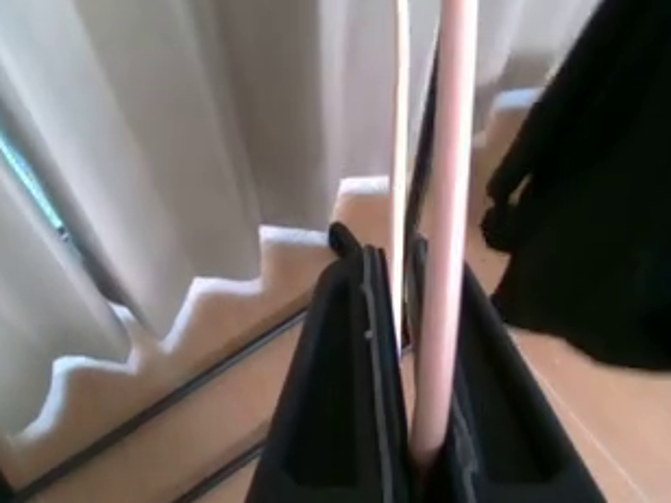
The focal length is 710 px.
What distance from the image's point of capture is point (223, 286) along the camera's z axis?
54.29 inches

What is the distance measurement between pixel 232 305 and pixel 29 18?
2.495ft

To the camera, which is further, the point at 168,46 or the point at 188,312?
the point at 188,312

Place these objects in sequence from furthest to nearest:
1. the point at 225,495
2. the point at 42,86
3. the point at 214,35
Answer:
the point at 225,495 > the point at 214,35 > the point at 42,86

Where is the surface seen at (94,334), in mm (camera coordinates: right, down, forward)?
(-386, 133, 1131)

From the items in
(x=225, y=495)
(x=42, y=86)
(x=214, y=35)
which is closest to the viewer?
(x=42, y=86)

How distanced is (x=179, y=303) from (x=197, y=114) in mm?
481

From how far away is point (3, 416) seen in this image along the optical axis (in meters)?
1.140

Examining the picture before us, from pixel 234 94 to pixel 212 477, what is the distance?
634mm

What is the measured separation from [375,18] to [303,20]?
0.192 m

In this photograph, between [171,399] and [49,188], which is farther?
[171,399]

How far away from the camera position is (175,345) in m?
1.325

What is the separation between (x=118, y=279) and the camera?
1044 mm

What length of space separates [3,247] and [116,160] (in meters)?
0.178

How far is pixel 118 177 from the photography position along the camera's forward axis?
3.087ft

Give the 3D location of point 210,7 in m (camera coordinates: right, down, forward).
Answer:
(-0.151, -0.293, 0.877)

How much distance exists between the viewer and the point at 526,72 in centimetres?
152.2

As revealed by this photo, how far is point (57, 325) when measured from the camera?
110.6cm

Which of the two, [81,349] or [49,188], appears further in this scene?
[81,349]

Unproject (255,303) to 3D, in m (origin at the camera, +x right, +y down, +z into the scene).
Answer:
(-0.154, 0.101, 1.367)

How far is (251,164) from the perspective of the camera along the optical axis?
1.209 m

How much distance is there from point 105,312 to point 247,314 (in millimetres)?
318

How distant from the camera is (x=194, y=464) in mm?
1212
